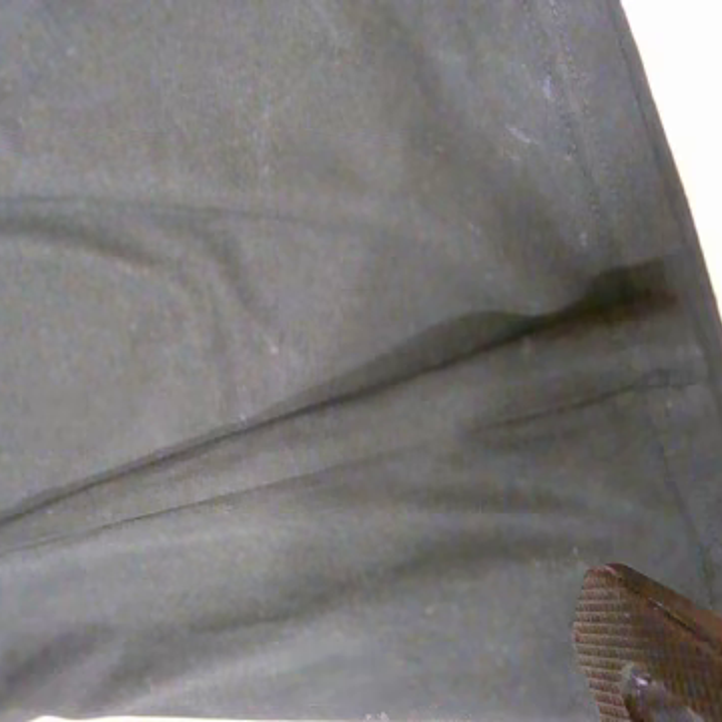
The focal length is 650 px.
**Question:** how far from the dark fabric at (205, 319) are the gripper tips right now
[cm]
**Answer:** approximately 16.3 cm

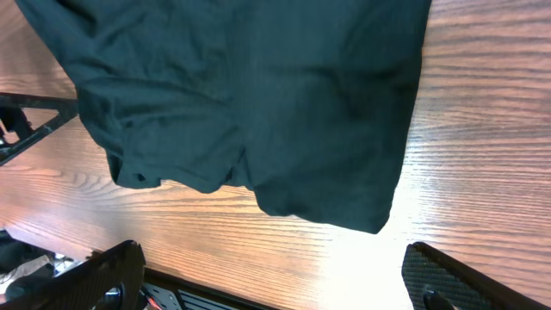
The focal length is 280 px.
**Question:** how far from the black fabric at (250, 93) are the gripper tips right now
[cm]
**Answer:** approximately 16.0 cm

